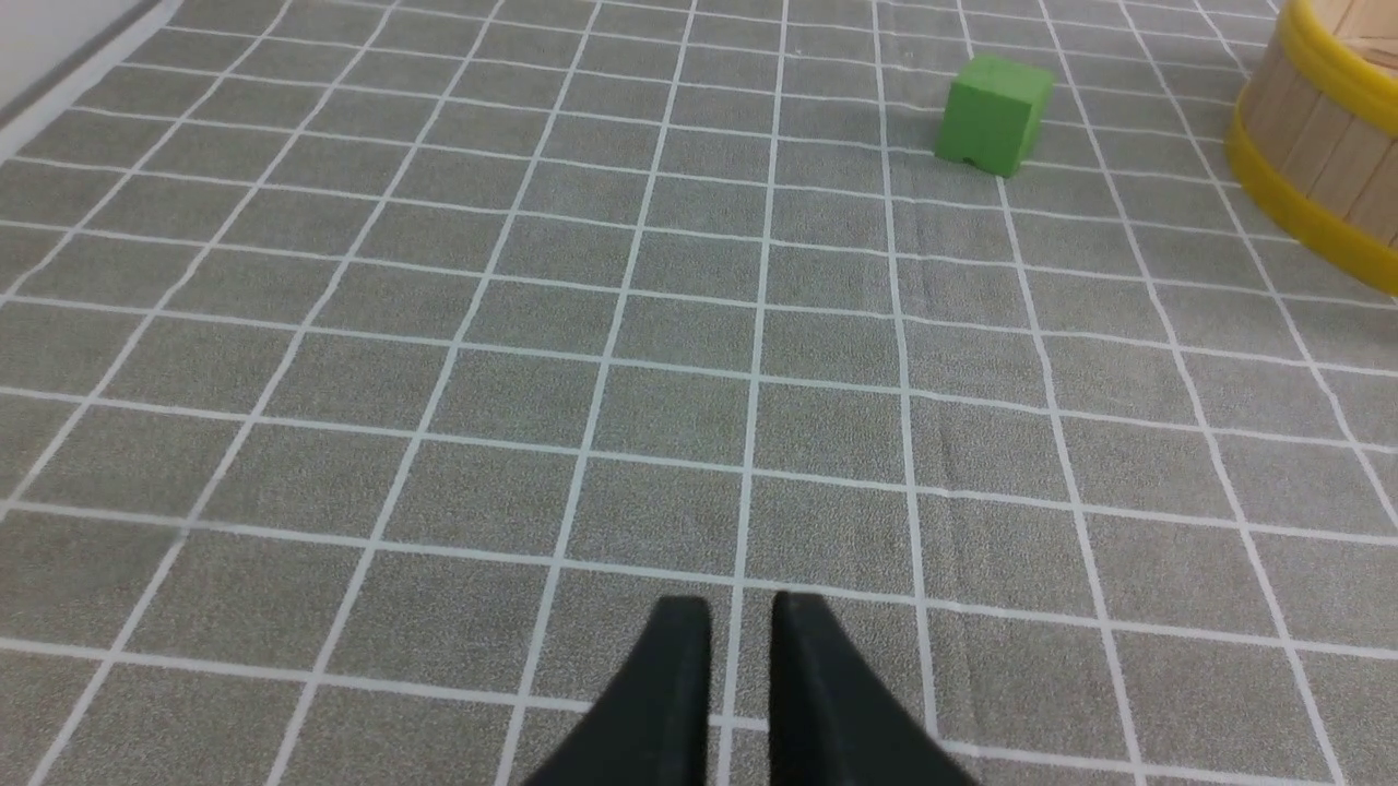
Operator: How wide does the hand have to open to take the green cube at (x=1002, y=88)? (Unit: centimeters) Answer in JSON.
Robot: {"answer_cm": 3.7}
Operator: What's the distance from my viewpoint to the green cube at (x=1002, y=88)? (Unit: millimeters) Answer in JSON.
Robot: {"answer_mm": 389}
